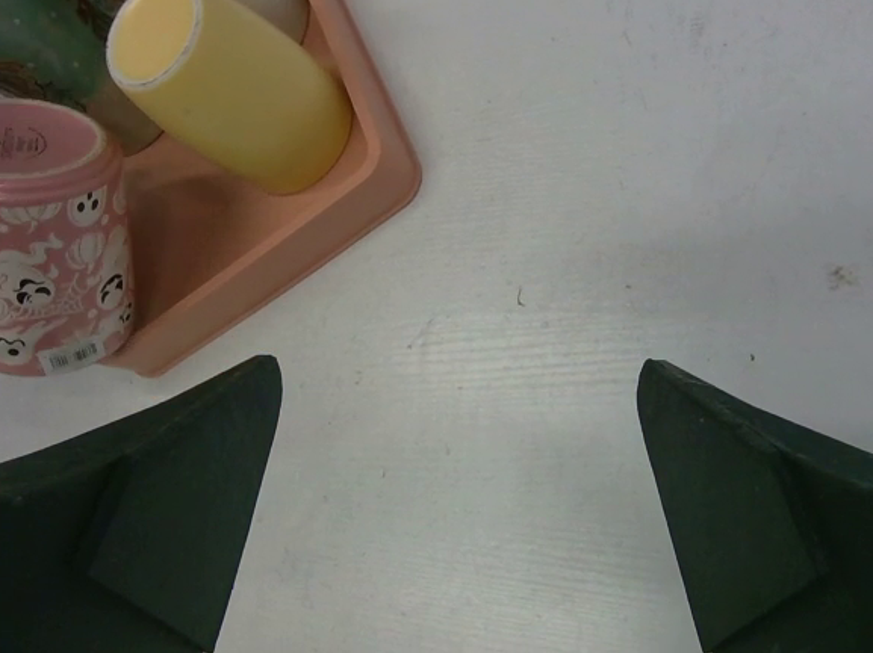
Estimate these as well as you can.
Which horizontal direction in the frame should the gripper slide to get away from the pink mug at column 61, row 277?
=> right
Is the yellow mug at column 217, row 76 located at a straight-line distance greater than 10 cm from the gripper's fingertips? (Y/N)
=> Y.
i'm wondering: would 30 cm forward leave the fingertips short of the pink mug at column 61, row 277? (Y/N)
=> N.
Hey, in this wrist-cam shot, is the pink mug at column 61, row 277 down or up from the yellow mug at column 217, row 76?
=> down
